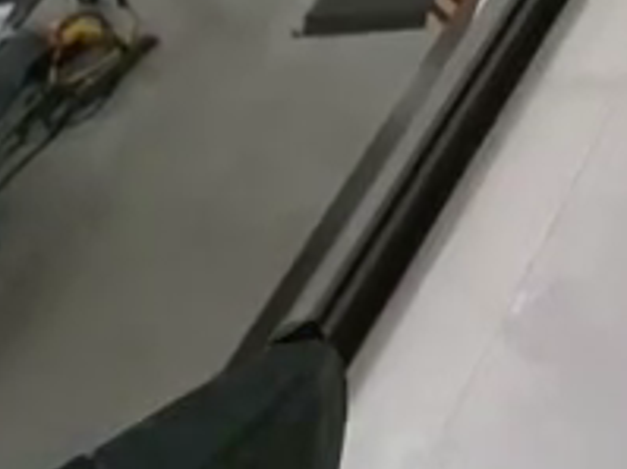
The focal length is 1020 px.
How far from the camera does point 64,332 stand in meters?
2.209

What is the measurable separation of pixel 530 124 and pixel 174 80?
7.389 ft

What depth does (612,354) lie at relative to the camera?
380mm

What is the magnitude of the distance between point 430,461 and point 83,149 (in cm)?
240.1

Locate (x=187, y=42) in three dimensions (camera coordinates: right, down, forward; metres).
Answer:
(-0.316, -0.505, 2.777)

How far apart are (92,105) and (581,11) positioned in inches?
95.97

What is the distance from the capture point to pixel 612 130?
0.456 meters

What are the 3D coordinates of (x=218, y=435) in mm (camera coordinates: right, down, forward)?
(-7, 15, 82)

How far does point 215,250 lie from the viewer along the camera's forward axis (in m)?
2.092

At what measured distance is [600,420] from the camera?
1.198 ft

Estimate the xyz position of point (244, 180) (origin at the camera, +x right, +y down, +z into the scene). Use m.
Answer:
(-0.133, -0.112, 2.187)

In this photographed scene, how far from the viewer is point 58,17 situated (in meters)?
3.255

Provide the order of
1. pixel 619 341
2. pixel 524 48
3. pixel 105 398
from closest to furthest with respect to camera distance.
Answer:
pixel 619 341 < pixel 524 48 < pixel 105 398

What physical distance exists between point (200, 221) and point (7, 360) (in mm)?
481

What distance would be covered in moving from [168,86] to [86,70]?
455mm

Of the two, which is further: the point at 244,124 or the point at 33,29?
the point at 33,29

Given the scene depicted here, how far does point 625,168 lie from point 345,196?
150.2 centimetres

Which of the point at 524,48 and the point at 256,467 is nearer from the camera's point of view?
the point at 256,467

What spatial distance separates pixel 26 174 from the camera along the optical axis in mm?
2792

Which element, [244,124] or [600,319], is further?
[244,124]

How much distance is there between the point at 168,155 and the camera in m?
2.442

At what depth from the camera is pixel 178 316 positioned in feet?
6.599

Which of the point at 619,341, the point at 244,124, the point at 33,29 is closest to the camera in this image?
the point at 619,341
